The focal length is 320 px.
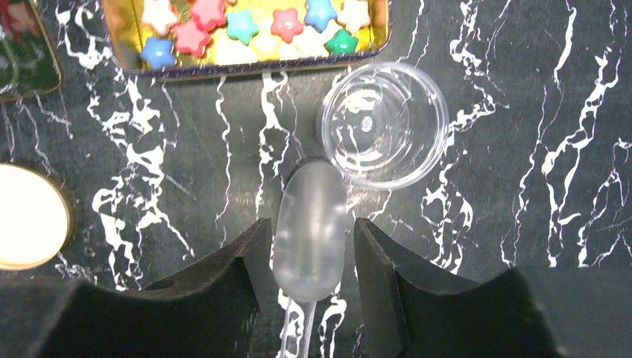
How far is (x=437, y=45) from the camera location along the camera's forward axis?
0.854 feet

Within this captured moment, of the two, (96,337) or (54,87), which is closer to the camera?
(96,337)

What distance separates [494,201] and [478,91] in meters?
0.103

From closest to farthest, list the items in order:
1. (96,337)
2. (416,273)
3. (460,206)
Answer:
(96,337), (416,273), (460,206)

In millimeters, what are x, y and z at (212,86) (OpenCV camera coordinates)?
(-80, -73, 248)

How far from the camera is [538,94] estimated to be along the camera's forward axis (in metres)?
0.280

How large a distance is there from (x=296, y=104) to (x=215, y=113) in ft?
0.211

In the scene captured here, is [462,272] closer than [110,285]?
No

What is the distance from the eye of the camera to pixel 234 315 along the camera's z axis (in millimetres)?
84

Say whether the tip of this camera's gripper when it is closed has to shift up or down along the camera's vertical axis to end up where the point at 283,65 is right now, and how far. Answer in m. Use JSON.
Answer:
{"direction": "up", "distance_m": 0.100}

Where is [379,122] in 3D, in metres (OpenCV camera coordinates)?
(0.053, -0.050, 0.269)

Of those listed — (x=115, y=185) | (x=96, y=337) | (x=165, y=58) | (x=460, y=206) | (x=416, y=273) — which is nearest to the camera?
(x=96, y=337)

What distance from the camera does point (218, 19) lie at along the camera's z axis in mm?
220

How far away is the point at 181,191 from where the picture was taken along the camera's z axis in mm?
264

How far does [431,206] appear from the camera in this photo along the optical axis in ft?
0.963

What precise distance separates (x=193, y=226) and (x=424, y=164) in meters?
0.205

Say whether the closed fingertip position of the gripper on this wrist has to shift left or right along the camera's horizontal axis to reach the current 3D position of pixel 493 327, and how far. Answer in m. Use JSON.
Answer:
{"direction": "right", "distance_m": 0.024}

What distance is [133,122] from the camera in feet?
0.812

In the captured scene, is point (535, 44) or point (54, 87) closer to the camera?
point (54, 87)

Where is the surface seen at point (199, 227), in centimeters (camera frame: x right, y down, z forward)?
(-9.9, 3.8, 27.3)

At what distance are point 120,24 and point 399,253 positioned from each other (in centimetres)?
21.6

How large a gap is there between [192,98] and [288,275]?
170 millimetres

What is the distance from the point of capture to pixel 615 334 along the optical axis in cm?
3.0

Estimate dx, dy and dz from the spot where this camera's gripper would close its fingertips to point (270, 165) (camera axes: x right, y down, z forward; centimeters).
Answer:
(-3.6, -3.3, 11.8)

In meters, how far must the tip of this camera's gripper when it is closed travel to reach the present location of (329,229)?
0.139

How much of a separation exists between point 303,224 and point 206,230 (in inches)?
3.28

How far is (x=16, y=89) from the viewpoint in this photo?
0.203 meters
